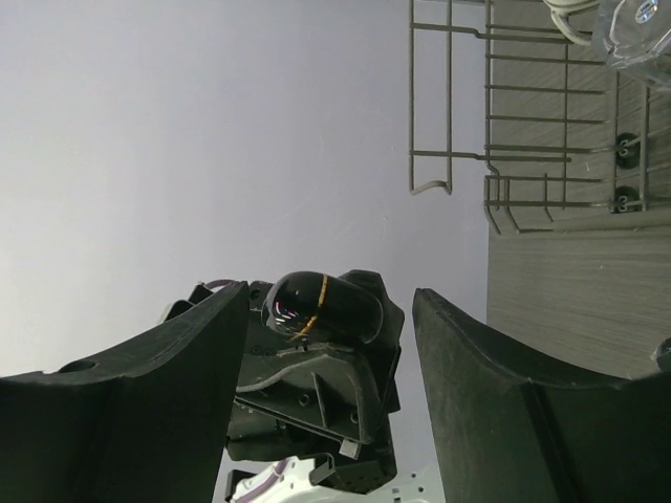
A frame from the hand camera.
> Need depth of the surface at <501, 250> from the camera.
Approx. 0.666 m.
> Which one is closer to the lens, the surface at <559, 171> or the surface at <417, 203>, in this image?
The surface at <559, 171>.
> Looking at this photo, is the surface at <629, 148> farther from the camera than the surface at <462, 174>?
No.
